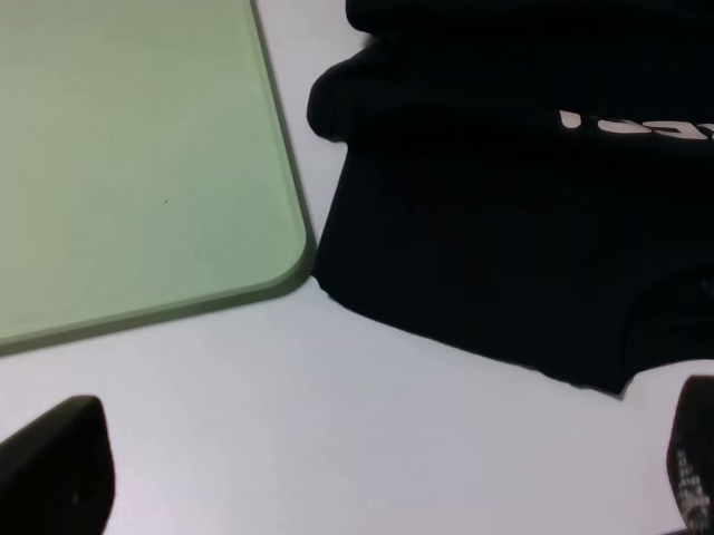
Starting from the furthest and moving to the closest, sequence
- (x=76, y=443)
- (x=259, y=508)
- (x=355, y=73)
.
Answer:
(x=355, y=73), (x=259, y=508), (x=76, y=443)

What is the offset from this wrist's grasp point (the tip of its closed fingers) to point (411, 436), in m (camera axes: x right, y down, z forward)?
(0.023, 0.058, 0.241)

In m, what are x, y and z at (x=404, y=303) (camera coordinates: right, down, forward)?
(0.025, 0.019, 0.399)

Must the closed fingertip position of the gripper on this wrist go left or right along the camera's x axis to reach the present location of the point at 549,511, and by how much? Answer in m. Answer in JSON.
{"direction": "right", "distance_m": 0.091}

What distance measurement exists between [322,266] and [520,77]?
0.19 meters

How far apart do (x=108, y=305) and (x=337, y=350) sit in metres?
0.13

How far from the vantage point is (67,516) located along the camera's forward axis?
0.285 feet

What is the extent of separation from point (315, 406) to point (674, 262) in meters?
0.23

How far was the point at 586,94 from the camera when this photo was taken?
0.46m

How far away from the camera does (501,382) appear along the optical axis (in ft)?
1.24

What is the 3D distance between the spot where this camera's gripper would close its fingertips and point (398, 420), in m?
0.25

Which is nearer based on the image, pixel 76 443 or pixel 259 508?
pixel 76 443

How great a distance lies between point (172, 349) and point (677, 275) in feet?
0.97

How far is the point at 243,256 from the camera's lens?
1.334 feet

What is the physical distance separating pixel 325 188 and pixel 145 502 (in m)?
0.34

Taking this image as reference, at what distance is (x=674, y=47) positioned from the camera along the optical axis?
1.554 feet

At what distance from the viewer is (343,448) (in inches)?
14.20

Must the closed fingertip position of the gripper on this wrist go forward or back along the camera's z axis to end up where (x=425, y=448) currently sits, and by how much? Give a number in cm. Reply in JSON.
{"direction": "forward", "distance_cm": 23.8}

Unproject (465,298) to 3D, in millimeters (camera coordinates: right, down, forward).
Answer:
(61, 15, 400)

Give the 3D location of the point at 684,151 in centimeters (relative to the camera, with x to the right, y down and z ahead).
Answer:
(19.7, -7.4, 41.8)

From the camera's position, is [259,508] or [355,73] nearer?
[259,508]

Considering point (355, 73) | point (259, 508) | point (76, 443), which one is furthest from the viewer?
point (355, 73)

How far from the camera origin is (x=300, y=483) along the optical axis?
13.80 inches

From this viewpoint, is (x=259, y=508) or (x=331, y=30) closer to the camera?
(x=259, y=508)

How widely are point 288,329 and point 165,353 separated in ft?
0.23

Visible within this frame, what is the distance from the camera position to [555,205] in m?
0.42

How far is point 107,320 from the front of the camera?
0.39 m
